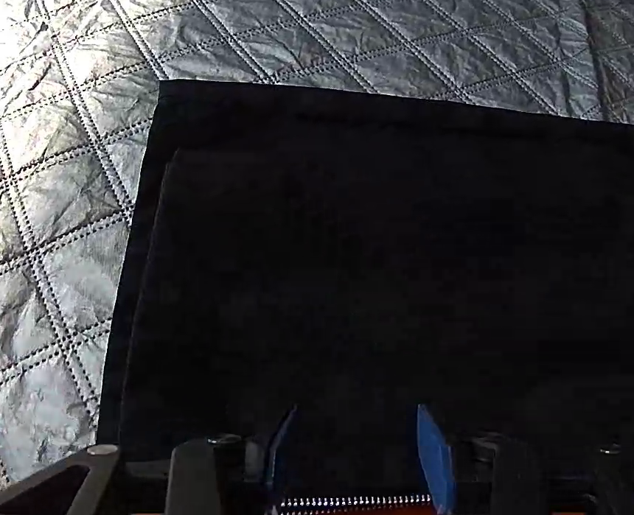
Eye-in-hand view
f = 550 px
Camera-to-spot at column 531, row 52 range (meters)? Return JSON. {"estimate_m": 0.384}
Camera-to-spot at column 7, row 340 range (meters)? Return JSON. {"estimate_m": 0.215}
Camera-to-spot at column 383, row 4 range (meters)? Return JSON. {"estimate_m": 0.378}
Camera-to-spot at column 178, row 102 range (meters)? Return JSON. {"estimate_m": 0.284}
Camera-to-spot at column 607, row 18 range (meters)? Return JSON. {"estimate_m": 0.447}
Camera-to-spot at column 500, row 230 range (meters)? Return JSON. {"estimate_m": 0.264}
Please report the distance between the lens and the spot at column 175, row 186. Report lengths in meters. Return JSON. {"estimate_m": 0.252}
